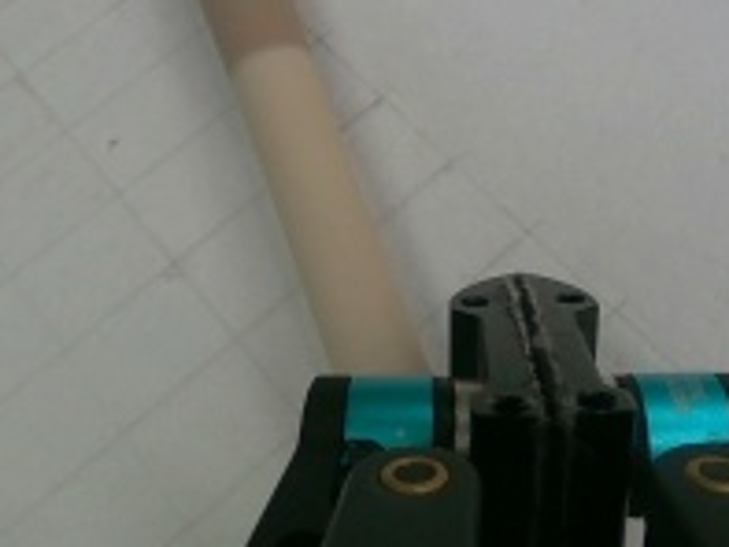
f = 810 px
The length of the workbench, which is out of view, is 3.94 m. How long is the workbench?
3.94 m
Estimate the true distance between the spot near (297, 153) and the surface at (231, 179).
Just about 0.016 metres.
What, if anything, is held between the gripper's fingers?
The gripper's fingers look closed together with nothing held between them.
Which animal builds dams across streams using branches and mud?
The beaver
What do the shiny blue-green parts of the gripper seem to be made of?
They seem to be made of coloured metal.
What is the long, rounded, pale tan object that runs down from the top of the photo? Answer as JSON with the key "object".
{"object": "pole"}
